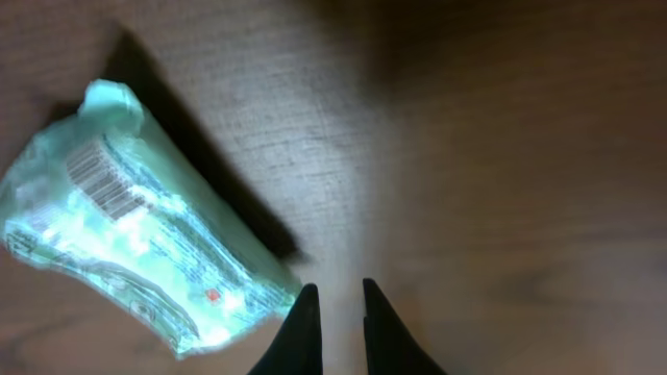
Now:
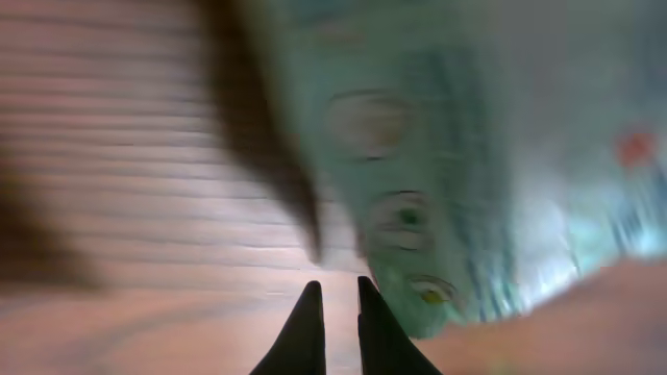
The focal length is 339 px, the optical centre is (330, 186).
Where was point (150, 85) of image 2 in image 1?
out of view
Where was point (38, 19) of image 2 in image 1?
out of view
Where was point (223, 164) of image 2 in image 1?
out of view
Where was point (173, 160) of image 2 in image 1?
out of view
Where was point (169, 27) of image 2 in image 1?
out of view
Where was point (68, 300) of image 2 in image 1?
out of view
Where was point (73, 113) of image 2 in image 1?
out of view
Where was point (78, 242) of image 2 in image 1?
out of view
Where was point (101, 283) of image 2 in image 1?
out of view
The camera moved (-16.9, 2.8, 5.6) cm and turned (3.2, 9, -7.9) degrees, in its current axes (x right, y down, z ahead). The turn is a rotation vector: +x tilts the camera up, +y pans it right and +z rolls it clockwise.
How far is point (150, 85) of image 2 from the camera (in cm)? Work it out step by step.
Same point in image 1: out of view, so can't triangulate
Depth by eye ≈ 7.0 cm
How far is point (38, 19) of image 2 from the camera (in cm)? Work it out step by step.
Same point in image 1: out of view, so can't triangulate
Depth by eye ≈ 6.2 cm
